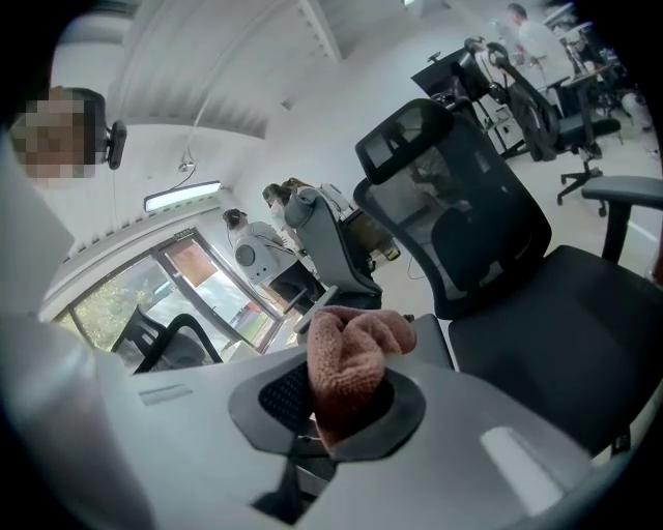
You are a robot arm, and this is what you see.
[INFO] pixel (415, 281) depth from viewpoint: 1297 millimeters
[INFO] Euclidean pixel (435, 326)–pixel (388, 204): 389 millimeters
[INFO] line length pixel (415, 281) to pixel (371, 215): 1042 millimeters
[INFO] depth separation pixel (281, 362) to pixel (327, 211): 616 millimeters
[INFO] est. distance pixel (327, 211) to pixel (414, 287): 1022 millimeters
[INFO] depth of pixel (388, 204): 478 millimeters
